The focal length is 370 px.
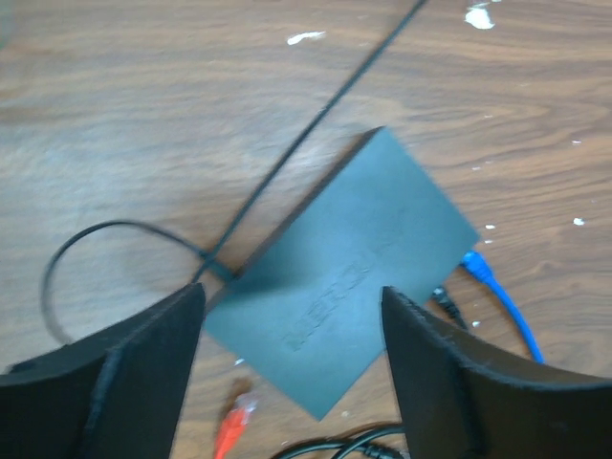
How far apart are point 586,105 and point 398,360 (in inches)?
11.10

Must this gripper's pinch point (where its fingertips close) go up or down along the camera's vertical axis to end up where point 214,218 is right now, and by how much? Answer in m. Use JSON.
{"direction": "up", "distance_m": 0.033}

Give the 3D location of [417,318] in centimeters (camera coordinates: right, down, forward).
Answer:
(3.2, 2.6, 11.3)

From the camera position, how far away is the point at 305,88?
0.230 m

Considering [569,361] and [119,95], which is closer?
[119,95]

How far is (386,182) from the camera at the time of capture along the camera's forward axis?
22.2cm

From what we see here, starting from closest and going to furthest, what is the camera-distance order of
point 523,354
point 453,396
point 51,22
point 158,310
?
point 453,396 → point 158,310 → point 51,22 → point 523,354

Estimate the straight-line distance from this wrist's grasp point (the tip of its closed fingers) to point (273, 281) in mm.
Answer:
66

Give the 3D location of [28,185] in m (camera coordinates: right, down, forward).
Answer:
(-0.155, -0.026, 0.201)

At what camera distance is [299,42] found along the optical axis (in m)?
0.226

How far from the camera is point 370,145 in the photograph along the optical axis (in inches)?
8.56

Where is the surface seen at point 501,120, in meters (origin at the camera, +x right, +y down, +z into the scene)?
(0.136, -0.080, 0.265)

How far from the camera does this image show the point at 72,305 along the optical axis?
8.35 inches

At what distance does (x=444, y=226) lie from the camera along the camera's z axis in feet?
0.769

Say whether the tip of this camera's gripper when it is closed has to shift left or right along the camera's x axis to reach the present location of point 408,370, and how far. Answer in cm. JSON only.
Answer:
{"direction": "right", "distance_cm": 3.5}

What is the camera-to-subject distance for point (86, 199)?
208 millimetres

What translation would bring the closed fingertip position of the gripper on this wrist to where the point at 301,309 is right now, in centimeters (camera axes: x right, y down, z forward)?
(0.2, 2.0, 6.9)

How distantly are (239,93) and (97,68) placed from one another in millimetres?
78

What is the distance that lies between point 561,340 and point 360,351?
7.43 inches

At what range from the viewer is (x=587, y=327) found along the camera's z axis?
30.6 cm

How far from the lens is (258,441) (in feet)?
0.813

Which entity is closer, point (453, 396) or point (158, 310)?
point (453, 396)

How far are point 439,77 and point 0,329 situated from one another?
1.007ft

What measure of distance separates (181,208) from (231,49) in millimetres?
98

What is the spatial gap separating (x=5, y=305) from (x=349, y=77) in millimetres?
240

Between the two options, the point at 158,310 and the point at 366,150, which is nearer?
the point at 158,310

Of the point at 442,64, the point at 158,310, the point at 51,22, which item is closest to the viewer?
the point at 158,310
